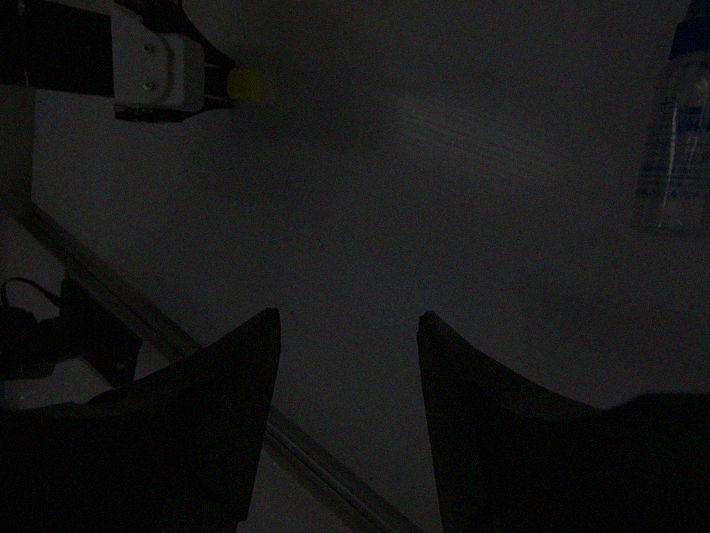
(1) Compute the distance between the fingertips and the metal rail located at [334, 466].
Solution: 31.9 cm
